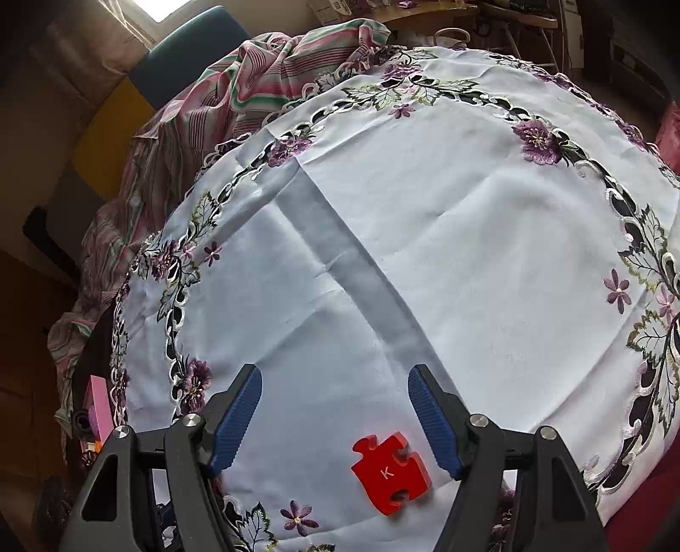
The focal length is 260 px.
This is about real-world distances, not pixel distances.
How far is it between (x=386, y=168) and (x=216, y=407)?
8.21 inches

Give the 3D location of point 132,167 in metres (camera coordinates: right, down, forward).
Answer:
(-0.524, -0.336, 0.466)

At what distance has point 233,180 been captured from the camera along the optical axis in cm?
29.7

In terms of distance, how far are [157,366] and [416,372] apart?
275 millimetres

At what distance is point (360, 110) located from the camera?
248 millimetres

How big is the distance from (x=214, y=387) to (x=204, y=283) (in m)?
0.110

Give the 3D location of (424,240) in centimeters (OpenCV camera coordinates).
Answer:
(6.0, -3.8, 16.4)

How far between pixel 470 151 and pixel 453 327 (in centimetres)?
15.0

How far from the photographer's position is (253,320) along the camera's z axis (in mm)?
202

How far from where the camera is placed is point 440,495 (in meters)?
0.101

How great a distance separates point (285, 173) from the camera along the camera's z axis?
0.825ft

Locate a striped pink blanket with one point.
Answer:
(272, 72)

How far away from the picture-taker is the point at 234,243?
0.811 ft

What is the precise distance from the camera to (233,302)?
219mm

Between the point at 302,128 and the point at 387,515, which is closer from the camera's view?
the point at 387,515

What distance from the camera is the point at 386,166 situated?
0.200 meters

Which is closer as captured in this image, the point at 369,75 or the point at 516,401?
the point at 516,401

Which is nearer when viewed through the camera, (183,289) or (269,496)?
(269,496)
